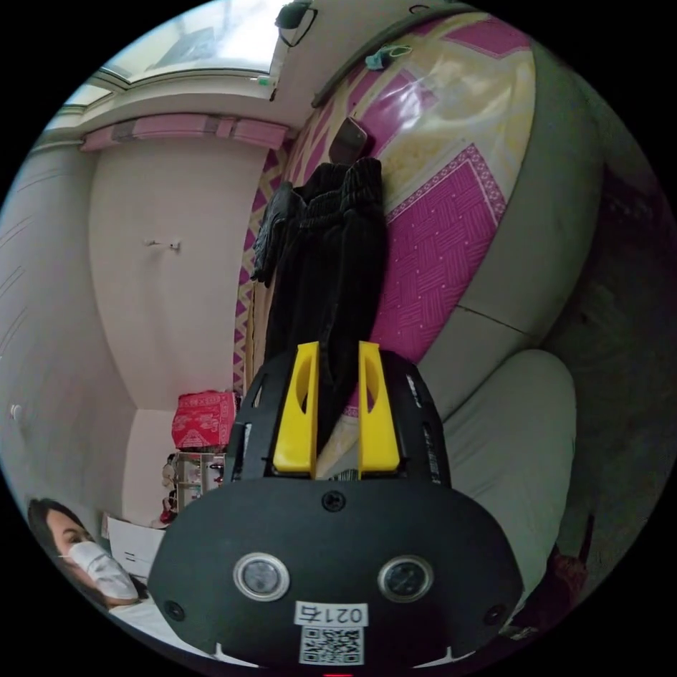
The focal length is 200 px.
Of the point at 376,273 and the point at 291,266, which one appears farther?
the point at 291,266

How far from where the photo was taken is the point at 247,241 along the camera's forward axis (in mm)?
1832

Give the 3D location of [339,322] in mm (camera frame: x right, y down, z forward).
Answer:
(1, -16, 205)

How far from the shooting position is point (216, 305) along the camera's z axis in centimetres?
214.0

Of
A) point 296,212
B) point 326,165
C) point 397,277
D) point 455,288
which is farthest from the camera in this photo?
point 296,212

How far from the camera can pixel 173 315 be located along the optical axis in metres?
1.983

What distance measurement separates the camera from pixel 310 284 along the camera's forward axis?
11.09 inches

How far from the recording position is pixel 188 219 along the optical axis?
147.8cm

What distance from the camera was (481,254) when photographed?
105mm

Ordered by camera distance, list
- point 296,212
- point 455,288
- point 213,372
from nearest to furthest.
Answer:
point 455,288 → point 296,212 → point 213,372

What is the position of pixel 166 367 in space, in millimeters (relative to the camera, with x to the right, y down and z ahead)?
(-2513, 395, 2320)

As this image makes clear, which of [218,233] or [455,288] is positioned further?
[218,233]

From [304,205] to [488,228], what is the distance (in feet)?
1.182

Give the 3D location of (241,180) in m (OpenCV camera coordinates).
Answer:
(-0.916, -1.493, 1.447)

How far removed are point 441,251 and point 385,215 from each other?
0.085 meters

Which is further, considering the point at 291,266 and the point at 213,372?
the point at 213,372

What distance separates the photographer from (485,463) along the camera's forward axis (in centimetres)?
22.0

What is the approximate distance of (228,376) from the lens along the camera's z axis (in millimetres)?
2811

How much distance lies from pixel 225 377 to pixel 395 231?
10.687 feet

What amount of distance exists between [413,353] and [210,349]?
9.572 feet

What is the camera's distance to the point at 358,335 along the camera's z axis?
0.196 meters

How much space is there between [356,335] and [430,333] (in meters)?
0.077

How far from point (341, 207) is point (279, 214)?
1.558ft
